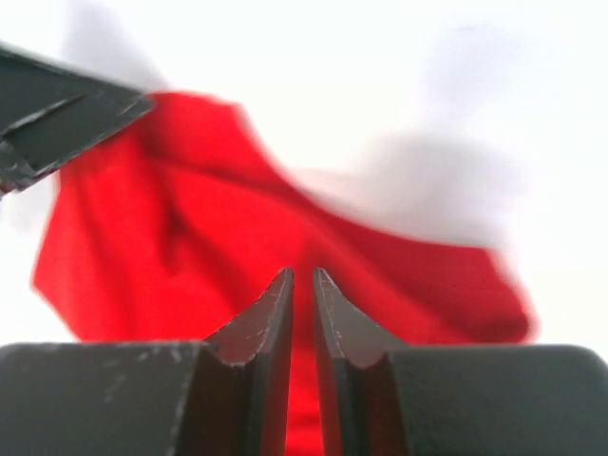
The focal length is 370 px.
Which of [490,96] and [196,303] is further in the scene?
[196,303]

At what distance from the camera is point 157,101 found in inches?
9.09

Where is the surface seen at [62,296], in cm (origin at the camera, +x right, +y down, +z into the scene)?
(-18.5, 4.9, 28.0)

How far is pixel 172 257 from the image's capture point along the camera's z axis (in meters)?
0.223

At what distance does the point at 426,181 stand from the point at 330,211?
0.161 feet

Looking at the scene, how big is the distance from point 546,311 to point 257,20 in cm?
19.6

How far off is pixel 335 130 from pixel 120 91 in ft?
0.396

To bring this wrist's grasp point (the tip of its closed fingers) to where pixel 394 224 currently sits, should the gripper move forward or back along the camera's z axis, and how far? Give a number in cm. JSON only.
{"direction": "forward", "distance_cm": 2.4}

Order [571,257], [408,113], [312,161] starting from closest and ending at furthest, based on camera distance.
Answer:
[571,257], [408,113], [312,161]

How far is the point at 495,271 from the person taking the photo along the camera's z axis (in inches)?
6.06

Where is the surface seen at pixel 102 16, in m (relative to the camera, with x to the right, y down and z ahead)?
(-0.142, -0.152, 0.257)

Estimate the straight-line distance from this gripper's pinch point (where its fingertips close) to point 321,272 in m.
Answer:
0.010

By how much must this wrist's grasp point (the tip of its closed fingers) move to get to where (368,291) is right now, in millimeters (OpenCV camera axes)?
(30, 9, 20)

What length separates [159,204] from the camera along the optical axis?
0.224m

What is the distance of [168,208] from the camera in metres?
0.224

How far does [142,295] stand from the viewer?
0.238 m

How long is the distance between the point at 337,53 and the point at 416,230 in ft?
0.303

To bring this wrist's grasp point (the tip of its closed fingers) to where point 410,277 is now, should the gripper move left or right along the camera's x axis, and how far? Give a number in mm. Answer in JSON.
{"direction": "right", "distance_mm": 49}

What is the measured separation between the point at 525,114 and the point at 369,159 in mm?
66

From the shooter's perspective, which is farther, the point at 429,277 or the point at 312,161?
the point at 312,161

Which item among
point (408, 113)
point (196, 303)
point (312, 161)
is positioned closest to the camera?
point (408, 113)

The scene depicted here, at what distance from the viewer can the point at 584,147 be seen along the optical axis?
13.6 centimetres

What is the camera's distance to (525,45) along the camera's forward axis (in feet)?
0.463

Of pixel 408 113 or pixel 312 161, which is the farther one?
pixel 312 161

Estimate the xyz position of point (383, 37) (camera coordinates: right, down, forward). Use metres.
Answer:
(0.035, -0.088, 0.166)

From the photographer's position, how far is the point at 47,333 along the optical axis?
34.5 cm

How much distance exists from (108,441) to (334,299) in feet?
0.271
